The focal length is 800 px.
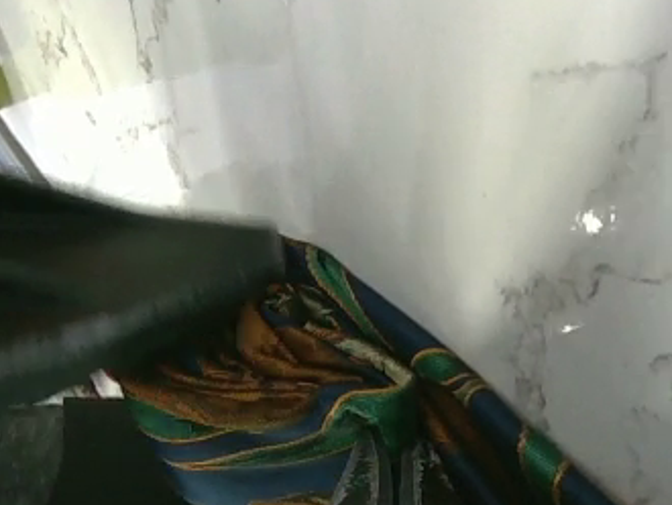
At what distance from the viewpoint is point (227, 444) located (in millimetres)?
145

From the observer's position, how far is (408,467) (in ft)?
0.402

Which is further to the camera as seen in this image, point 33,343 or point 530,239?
point 33,343

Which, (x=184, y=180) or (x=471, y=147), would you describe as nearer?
(x=471, y=147)

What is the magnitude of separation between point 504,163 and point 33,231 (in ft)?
0.326

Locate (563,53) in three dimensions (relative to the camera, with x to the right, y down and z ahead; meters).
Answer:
(0.023, -0.020, 0.082)

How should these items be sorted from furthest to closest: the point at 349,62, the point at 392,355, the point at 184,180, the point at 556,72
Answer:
the point at 184,180 > the point at 392,355 > the point at 349,62 > the point at 556,72

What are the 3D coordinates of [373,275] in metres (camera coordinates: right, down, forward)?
(0.007, 0.004, 0.147)

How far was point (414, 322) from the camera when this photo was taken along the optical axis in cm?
13.9

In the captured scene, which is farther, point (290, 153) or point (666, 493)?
point (290, 153)

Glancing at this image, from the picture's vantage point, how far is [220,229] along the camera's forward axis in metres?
0.160

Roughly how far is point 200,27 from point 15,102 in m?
0.354

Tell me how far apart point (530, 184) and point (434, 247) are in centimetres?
2.9

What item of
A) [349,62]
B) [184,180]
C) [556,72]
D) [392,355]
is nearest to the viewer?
[556,72]

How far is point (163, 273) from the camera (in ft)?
0.491

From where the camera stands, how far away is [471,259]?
114 millimetres

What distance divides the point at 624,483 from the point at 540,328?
24 mm

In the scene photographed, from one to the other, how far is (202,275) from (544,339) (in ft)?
0.226

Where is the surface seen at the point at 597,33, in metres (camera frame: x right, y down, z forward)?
(0.025, -0.021, 0.077)

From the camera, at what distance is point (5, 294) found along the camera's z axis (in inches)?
5.73

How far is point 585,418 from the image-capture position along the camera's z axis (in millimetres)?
105

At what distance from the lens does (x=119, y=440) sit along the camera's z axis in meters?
0.197
